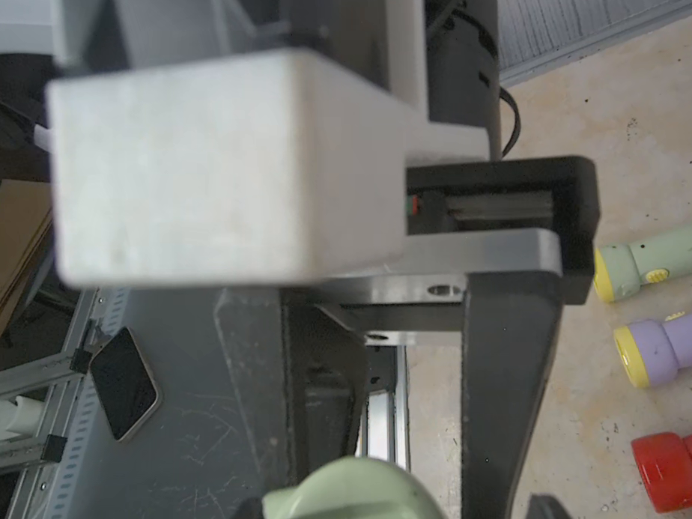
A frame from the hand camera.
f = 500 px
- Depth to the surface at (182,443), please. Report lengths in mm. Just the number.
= 624
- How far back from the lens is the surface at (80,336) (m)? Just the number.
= 0.831
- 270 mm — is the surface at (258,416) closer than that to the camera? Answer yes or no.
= yes
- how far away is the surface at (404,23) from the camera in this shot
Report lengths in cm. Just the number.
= 6.8
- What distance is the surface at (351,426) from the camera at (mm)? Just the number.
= 152
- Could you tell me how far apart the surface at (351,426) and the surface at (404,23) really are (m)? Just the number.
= 0.113
